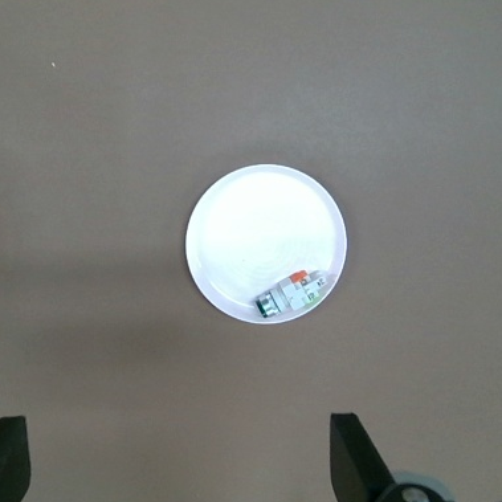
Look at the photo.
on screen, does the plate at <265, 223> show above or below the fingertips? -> Above
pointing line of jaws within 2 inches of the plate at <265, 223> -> No
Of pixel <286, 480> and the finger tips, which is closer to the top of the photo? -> The finger tips
